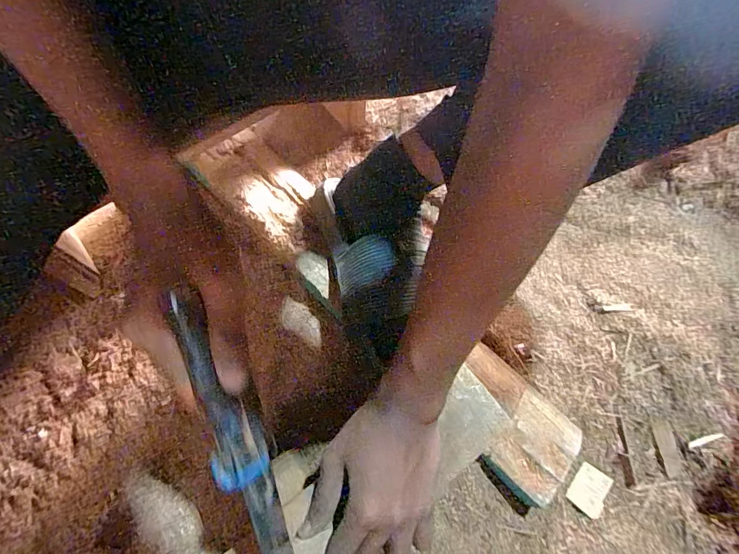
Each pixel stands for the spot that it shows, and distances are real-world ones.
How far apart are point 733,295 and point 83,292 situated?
740mm

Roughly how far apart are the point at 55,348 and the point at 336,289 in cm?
31.1

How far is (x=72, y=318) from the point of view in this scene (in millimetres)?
461

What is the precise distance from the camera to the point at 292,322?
0.46m

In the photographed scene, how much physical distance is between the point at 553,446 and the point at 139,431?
0.41 metres

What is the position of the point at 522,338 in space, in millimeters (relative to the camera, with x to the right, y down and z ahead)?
(171, 69, 464)

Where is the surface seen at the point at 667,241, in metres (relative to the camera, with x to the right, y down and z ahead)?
(0.373, -0.044, 0.519)

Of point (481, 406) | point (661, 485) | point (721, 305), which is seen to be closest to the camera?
point (481, 406)

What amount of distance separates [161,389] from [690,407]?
55.7cm

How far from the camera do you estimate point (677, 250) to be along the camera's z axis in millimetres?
513

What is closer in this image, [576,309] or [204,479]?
[204,479]

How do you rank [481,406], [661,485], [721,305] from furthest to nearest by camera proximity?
1. [721,305]
2. [661,485]
3. [481,406]

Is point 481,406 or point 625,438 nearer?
point 481,406

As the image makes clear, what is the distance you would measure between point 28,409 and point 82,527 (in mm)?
132

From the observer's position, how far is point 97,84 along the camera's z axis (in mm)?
310

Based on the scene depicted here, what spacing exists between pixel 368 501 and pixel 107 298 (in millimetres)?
375

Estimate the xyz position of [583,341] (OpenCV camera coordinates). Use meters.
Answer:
(0.239, 0.072, 0.464)

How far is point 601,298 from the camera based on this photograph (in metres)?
0.49

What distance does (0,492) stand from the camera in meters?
0.40

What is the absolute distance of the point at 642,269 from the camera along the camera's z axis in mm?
504

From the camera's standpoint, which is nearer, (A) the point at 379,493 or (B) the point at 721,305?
(A) the point at 379,493

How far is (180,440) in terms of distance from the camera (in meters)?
0.43

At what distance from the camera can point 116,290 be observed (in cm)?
47.8
